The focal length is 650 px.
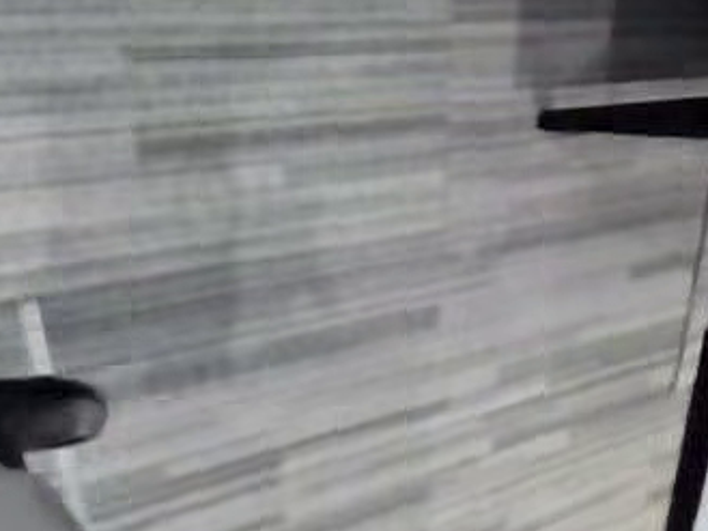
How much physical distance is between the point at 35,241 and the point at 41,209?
0.031 meters

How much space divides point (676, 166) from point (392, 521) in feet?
2.156

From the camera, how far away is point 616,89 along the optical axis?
938mm

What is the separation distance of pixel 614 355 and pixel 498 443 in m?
0.245

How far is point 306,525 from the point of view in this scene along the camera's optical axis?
83.3 centimetres

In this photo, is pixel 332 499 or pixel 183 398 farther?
pixel 332 499

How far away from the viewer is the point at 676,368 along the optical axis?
1.163 m

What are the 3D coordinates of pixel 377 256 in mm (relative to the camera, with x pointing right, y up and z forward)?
(27, 8, 810)

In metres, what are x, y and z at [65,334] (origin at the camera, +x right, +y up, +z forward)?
(-0.295, -0.069, 0.640)

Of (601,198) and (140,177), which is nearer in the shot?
(140,177)

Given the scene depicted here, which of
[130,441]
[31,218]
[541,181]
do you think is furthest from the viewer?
[541,181]

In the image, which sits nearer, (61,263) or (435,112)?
(61,263)

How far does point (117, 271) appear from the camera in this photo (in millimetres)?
658

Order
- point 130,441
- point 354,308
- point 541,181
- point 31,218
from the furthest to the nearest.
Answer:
point 541,181 → point 354,308 → point 130,441 → point 31,218

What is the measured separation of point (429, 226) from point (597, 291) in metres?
0.330

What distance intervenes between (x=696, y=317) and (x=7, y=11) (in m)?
1.086

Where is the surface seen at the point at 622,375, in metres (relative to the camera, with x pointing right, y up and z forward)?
(0.433, -0.183, 1.092)

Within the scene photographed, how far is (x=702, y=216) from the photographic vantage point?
109.5 centimetres

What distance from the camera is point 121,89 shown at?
0.636 m

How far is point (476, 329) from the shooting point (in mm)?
913

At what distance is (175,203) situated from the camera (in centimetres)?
67.8

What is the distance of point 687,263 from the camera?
110.6 centimetres

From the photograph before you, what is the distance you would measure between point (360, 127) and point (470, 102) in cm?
14.8
